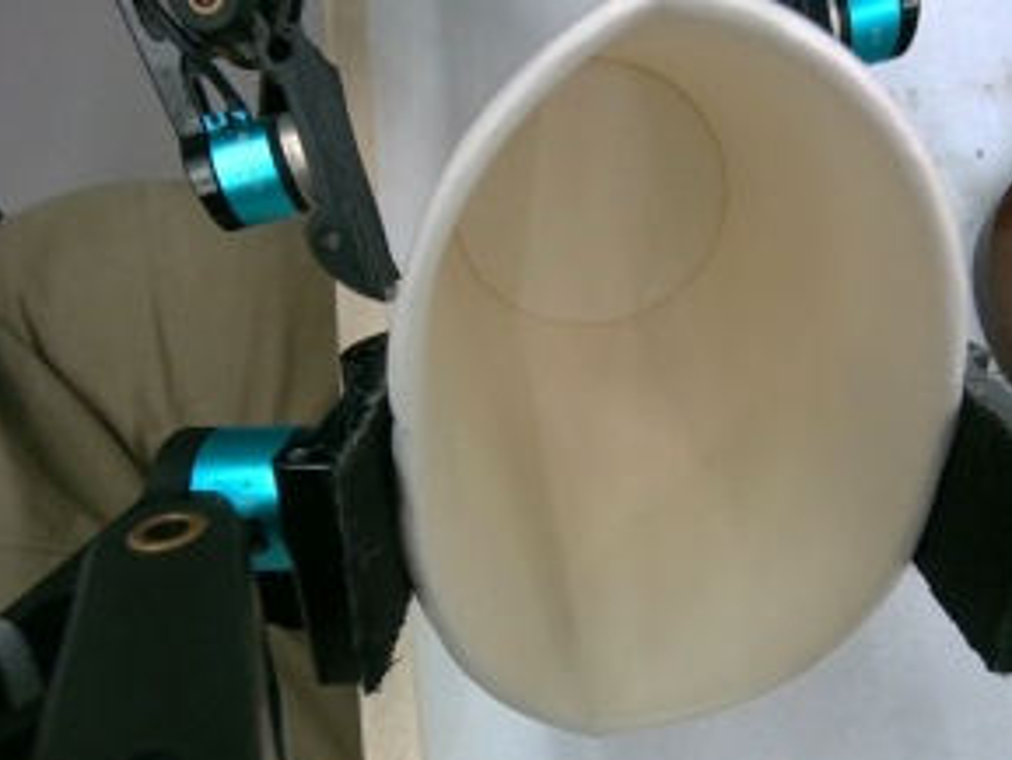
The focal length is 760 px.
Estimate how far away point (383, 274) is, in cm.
12.3
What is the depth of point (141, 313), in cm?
31.5
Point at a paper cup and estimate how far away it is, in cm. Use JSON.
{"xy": [667, 376], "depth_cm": 12.9}
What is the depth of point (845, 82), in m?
0.07
